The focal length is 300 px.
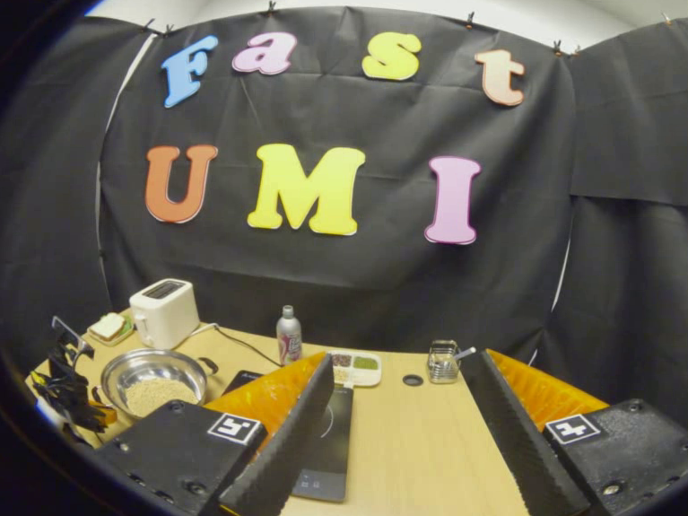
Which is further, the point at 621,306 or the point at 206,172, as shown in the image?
the point at 206,172

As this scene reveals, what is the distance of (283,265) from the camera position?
0.950 metres

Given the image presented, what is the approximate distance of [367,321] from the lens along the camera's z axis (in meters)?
0.936

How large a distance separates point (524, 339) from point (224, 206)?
1.186 m

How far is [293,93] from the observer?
0.868 m

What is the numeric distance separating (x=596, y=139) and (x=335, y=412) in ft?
3.700

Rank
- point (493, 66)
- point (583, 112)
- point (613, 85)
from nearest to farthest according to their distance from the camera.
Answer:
point (613, 85), point (583, 112), point (493, 66)

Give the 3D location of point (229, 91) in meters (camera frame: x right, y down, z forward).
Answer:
(-0.476, -0.689, 0.862)

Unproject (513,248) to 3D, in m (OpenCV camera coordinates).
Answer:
(0.543, -0.033, 0.822)

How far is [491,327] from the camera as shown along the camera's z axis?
87.3 centimetres

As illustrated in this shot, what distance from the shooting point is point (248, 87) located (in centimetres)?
86.4

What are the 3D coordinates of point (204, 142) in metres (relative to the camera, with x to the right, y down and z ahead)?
(-0.541, -0.462, 0.903)

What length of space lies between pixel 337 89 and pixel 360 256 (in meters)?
0.662

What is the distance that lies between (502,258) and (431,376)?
488 millimetres

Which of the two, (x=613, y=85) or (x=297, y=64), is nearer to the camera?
(x=613, y=85)

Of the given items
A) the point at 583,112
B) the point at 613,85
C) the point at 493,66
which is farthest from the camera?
the point at 493,66

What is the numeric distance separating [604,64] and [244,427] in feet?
4.107

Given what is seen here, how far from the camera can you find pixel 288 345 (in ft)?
2.286

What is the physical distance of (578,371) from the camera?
597mm

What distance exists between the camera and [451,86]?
78.4 cm

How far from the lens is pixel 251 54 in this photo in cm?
83.2

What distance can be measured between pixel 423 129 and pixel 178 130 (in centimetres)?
93.6
